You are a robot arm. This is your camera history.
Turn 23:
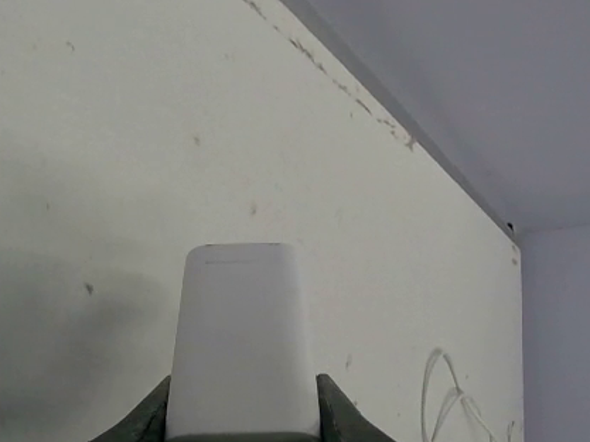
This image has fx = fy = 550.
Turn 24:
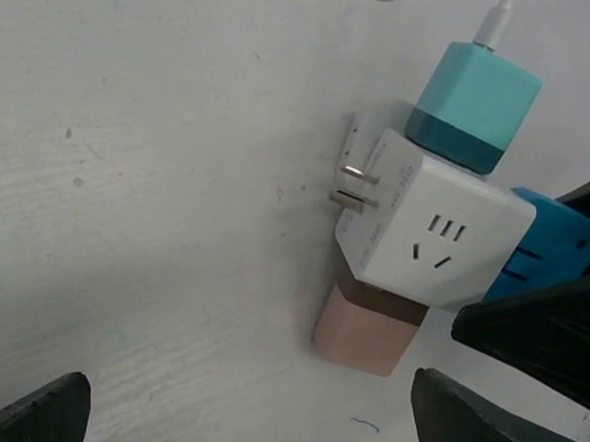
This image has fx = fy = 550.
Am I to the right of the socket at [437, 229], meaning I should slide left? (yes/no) no
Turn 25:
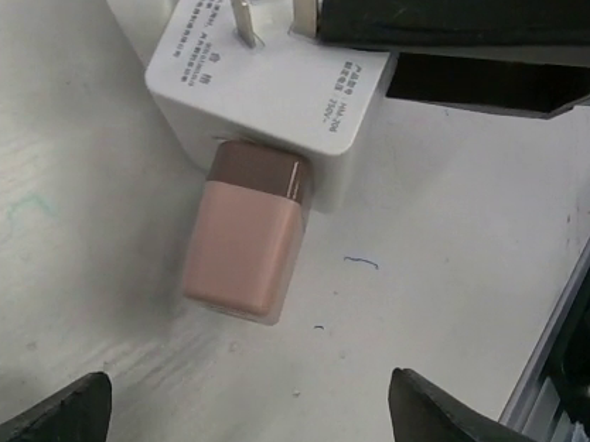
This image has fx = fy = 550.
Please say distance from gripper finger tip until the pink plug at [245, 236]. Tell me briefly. 1.5 inches in a straight line.
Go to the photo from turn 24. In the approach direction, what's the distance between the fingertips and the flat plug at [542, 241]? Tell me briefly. Approximately 4.2 inches.
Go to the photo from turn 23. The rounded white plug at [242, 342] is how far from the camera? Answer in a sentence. That's 4.5 inches.
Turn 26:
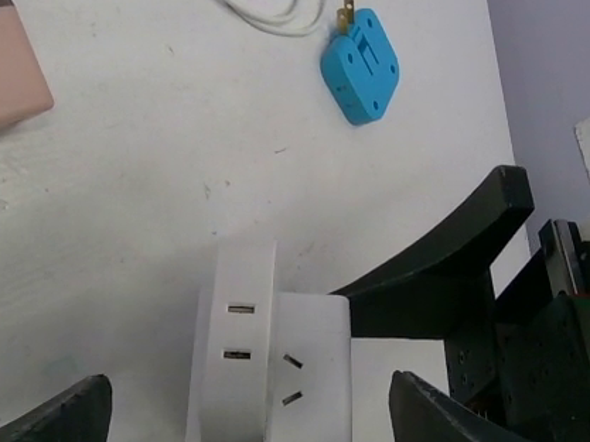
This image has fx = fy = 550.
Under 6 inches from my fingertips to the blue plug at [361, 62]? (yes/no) no
